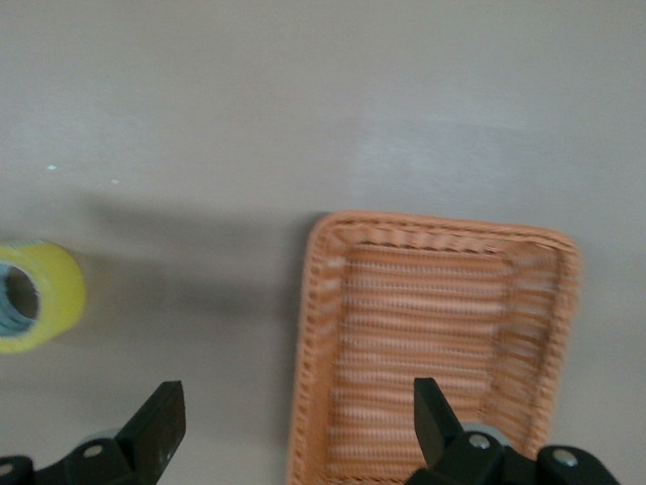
How far does the wicker basket located at (465, 303) sit from the gripper fingertips? I need it in centimeters. No need to be exact.
Around 29 cm, I'd say.
How far do I need to slide sideways to line up with the tape located at (41, 308)? I need it in centimeters. No need to be exact.
About 25 cm to the left, I think.
Estimate the camera's range to the tape located at (41, 308). I need it in centimeters. No need to be exact.
The depth is 36 cm.
